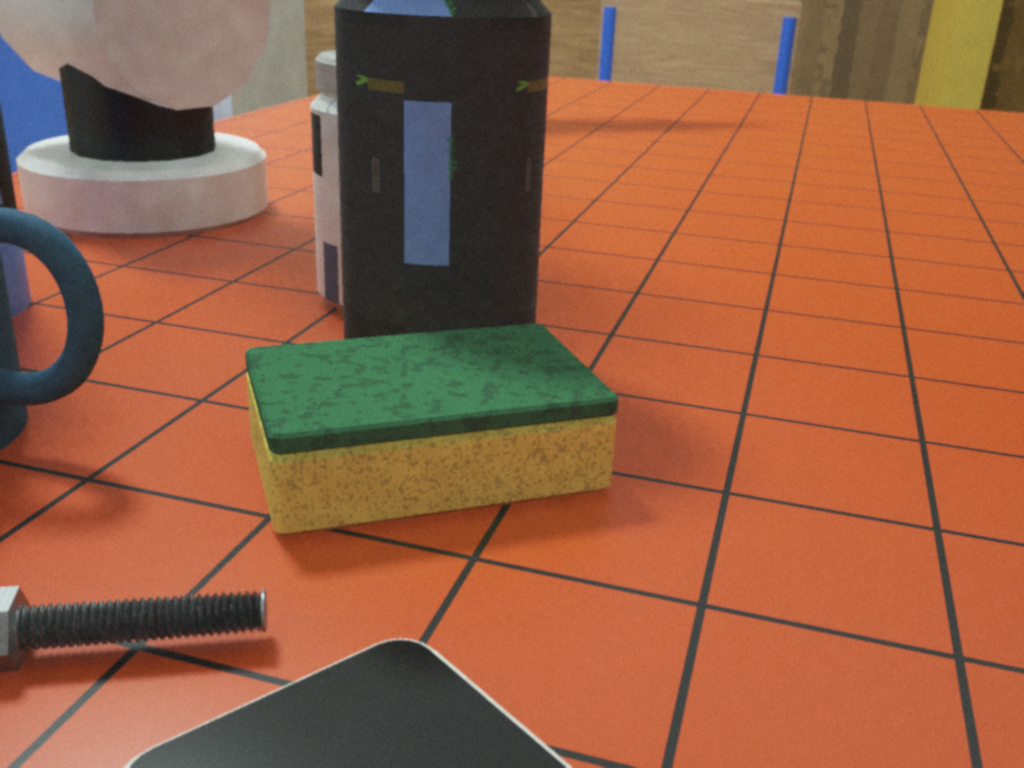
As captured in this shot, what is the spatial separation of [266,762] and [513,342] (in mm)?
167

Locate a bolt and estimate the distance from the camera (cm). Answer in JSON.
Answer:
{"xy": [121, 621], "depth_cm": 21.8}

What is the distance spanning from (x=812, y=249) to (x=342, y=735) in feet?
1.441

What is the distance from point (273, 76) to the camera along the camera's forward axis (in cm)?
215.9

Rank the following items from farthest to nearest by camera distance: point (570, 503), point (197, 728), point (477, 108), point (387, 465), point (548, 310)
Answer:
1. point (548, 310)
2. point (477, 108)
3. point (570, 503)
4. point (387, 465)
5. point (197, 728)

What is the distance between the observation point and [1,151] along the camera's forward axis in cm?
39.6

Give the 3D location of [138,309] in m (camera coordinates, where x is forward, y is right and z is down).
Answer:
(0.426, -0.158, -0.032)

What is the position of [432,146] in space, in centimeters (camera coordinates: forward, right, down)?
(32.3, -2.6, -7.6)

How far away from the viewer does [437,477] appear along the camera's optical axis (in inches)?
10.85

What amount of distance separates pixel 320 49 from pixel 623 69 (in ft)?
5.198

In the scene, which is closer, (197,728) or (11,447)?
(197,728)

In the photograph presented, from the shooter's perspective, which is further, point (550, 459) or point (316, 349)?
point (316, 349)

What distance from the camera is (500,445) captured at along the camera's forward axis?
10.96 inches

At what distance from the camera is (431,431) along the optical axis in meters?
0.269

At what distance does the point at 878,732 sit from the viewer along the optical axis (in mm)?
210

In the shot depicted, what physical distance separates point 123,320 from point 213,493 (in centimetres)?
15.6

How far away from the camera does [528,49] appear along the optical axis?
0.324 meters

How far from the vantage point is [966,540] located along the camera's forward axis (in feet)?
0.922
